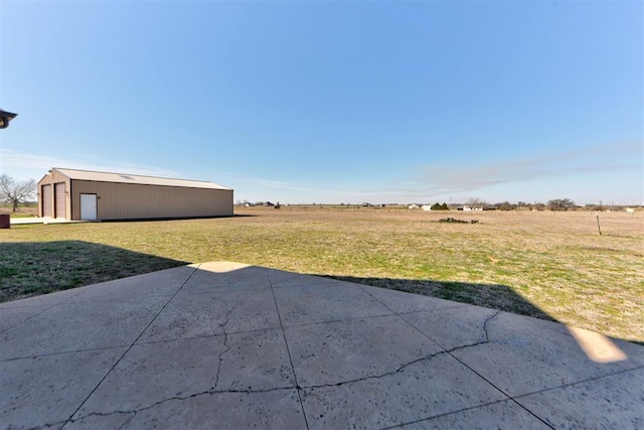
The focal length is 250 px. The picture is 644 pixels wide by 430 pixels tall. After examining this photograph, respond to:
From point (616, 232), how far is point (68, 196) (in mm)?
38671

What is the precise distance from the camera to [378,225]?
20438 millimetres

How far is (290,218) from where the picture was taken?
98.5ft

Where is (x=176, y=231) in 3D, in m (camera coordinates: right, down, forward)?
(-8.25, 0.91, 14.29)

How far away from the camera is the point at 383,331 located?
9.95 feet

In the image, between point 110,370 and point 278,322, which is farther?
point 278,322

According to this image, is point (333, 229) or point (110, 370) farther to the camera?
point (333, 229)

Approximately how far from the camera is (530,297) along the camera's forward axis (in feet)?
14.5

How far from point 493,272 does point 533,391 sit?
4.56 m

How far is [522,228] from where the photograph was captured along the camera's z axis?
18359 millimetres

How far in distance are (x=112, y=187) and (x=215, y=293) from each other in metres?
25.0

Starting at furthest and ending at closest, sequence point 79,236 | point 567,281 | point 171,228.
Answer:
point 171,228 > point 79,236 > point 567,281

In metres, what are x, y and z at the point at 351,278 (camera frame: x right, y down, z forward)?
(0.64, 1.37, 5.44)

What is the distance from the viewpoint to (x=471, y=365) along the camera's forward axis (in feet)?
7.94

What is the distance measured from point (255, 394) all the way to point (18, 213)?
141 ft

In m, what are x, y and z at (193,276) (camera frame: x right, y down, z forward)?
(-2.63, 1.26, 5.16)

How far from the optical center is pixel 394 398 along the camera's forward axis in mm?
1987

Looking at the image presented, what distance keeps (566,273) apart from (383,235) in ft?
25.7

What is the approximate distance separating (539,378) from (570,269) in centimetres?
602

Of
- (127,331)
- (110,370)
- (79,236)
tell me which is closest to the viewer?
(110,370)

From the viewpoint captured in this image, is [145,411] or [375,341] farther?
[375,341]

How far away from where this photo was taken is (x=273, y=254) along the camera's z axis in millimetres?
7930

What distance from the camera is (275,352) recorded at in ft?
8.44
